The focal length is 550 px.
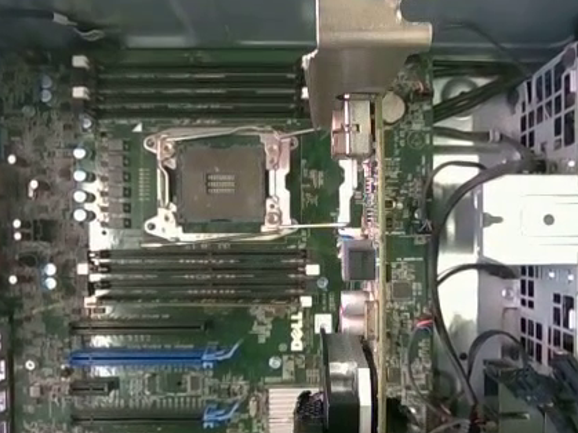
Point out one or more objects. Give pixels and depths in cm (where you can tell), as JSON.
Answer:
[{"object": "green motherboard", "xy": [193, 262], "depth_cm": 36.9}, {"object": "empty CPU socket", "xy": [221, 179], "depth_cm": 37.0}, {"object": "gpu", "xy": [367, 262]}]

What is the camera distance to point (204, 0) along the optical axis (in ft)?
1.010

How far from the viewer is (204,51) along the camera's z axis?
375mm

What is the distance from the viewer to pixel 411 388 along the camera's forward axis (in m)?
0.358

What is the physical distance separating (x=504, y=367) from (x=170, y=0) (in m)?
0.275

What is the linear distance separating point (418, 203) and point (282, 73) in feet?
0.413

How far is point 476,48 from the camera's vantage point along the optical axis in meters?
0.364

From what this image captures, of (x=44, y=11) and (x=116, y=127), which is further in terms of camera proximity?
(x=116, y=127)

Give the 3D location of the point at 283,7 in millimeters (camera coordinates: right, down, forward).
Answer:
(-3, -117, 313)

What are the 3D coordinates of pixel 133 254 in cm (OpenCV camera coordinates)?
(-10.4, 2.6, 37.0)

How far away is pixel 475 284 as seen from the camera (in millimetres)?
375

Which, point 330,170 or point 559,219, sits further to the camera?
point 330,170

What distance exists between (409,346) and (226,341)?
123 mm

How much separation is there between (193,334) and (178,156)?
120mm

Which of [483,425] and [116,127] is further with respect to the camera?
[116,127]

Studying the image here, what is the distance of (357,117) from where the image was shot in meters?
0.144

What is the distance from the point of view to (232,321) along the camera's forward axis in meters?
0.367

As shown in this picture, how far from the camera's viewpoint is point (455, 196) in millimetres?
307
